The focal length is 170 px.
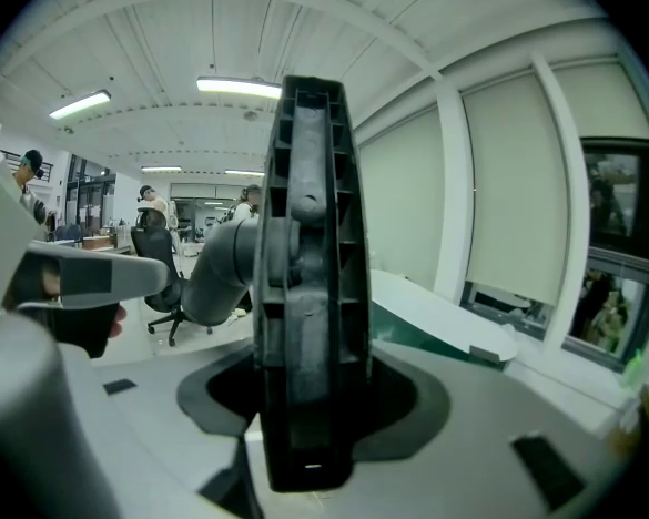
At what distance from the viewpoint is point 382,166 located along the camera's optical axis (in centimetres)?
214.3

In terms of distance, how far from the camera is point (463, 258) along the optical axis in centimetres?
121.1

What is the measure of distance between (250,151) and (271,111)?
5.562ft

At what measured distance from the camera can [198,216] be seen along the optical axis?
421.7cm

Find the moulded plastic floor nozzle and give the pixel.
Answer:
(307, 278)

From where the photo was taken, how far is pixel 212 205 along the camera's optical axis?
4.30 metres

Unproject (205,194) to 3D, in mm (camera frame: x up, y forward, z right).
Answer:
(1882, 4021, -3440)

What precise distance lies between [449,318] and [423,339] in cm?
31.5

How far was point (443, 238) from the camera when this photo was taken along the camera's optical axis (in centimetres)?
133.3

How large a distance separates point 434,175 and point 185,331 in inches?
116.54

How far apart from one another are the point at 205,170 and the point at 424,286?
579.3 centimetres

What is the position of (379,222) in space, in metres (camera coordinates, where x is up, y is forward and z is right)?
(0.509, 2.239, 0.770)

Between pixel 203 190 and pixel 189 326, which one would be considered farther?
pixel 203 190

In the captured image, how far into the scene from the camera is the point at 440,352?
74.4 cm

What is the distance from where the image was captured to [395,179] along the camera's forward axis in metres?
1.96

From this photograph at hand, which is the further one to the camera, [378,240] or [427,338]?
[378,240]

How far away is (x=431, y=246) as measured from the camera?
159.5 centimetres

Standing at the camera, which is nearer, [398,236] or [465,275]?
[465,275]
